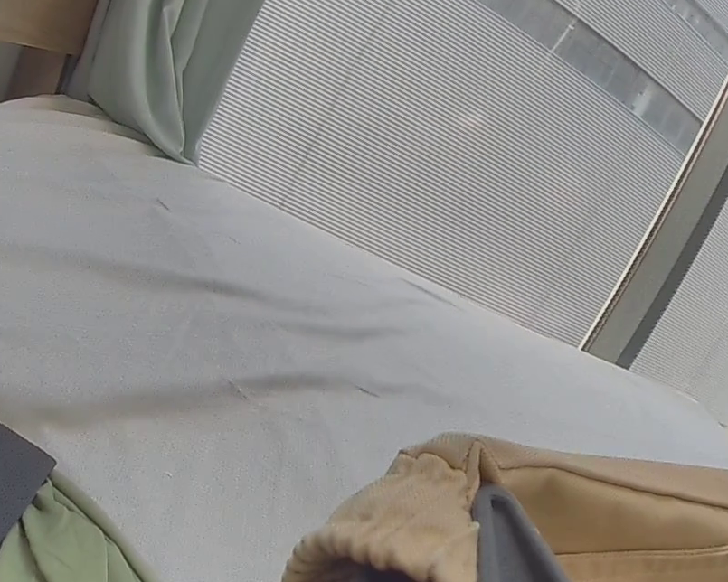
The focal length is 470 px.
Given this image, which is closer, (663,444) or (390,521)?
(390,521)

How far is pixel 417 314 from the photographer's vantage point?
82.1 centimetres

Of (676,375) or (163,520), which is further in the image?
(676,375)

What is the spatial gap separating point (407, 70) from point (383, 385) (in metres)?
0.850

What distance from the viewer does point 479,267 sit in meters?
1.249

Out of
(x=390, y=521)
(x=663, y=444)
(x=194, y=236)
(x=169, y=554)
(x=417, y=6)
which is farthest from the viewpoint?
(x=417, y=6)

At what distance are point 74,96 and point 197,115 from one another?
0.269 metres

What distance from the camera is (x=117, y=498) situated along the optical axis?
9.34 inches

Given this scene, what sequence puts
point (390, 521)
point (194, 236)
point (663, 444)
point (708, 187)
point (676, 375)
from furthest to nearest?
point (676, 375) > point (708, 187) > point (663, 444) > point (194, 236) > point (390, 521)

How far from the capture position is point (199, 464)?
29.1 centimetres

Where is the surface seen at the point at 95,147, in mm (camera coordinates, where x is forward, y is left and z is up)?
(697, 441, 219)

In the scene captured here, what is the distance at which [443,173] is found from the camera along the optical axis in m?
1.158

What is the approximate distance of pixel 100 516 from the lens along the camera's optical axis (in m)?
0.201

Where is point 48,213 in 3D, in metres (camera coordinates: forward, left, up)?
(0.449, 0.334, 0.073)

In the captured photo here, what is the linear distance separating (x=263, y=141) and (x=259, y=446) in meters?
0.899

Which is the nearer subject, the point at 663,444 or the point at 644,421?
the point at 663,444

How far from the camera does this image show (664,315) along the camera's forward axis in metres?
1.257

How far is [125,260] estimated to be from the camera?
46.0 centimetres

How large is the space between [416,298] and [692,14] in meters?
1.233

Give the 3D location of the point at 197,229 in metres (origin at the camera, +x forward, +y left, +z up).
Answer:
(0.644, 0.233, 0.082)

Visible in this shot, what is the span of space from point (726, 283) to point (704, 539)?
5.188 feet

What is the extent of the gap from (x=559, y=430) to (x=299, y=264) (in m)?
0.465

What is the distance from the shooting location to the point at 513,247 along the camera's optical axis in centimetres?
124.2
